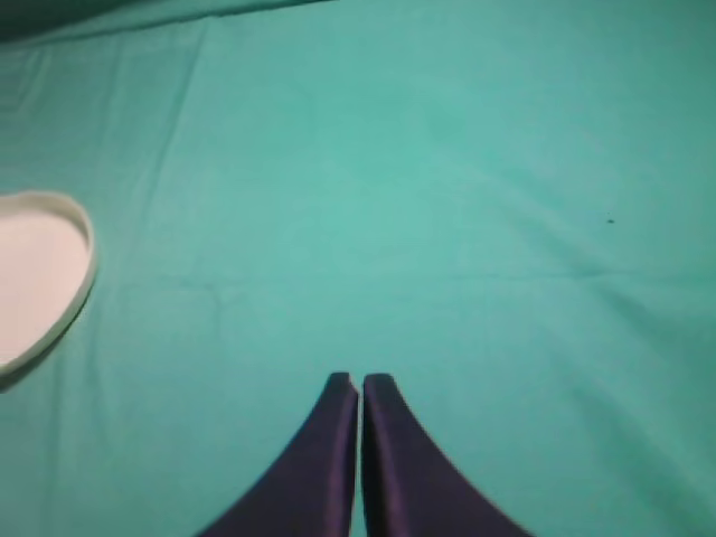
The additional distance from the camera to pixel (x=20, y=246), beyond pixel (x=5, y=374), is 8.1 centimeters.
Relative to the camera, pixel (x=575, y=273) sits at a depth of 37.3 centimeters.
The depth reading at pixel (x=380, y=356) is 37.6 centimeters.
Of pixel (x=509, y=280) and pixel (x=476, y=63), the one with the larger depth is pixel (x=476, y=63).
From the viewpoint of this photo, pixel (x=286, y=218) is 46.0 centimeters away.
